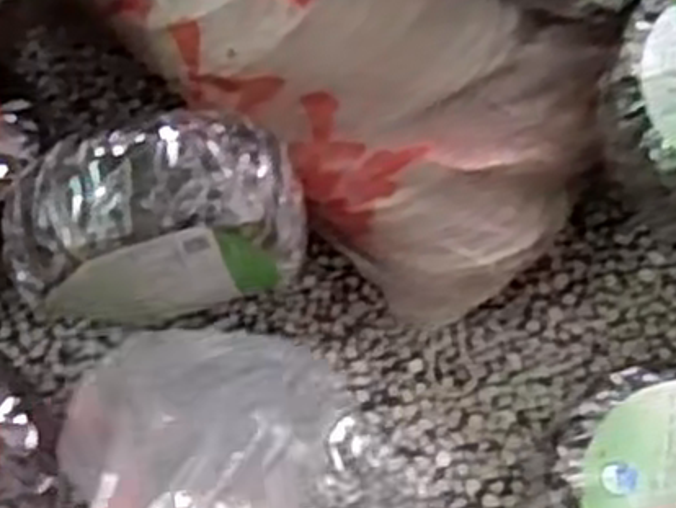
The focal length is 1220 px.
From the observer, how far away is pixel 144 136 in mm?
728

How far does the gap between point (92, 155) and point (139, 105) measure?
0.777 feet

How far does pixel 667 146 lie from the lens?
31.43 inches

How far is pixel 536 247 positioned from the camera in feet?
2.814

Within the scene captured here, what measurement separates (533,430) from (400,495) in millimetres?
105

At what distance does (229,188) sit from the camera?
0.737 metres

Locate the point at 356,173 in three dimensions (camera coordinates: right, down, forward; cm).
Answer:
(1.1, -5.4, 83.9)

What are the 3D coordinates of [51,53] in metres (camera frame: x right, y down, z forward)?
(-0.228, -0.160, 0.964)

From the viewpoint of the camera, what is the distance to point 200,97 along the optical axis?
0.858 m

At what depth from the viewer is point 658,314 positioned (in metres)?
0.912

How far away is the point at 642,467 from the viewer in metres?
0.760

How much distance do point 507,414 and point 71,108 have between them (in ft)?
1.304

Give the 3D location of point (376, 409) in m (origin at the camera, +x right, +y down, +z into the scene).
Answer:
(0.026, 0.109, 0.863)

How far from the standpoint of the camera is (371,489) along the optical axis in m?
0.829

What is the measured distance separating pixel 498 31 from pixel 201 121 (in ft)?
0.749

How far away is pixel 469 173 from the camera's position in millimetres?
848
